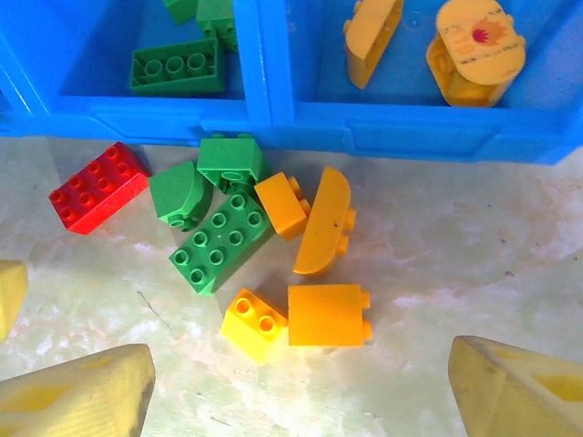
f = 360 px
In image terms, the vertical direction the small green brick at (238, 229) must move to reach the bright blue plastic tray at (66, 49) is up.
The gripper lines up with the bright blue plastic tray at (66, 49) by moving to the left.
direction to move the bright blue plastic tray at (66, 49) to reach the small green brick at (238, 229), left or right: right
